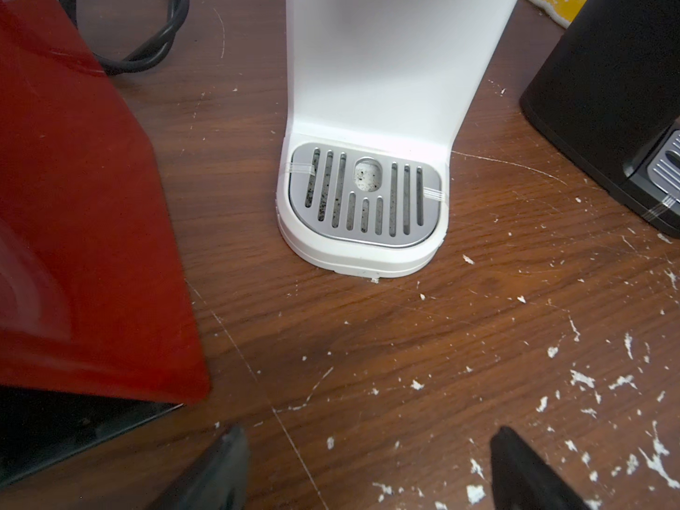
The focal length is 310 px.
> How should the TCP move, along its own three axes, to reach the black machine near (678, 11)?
8.3 inches right; 4.9 inches up; 7.6 inches forward
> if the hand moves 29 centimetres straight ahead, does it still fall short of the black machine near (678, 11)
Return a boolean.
false
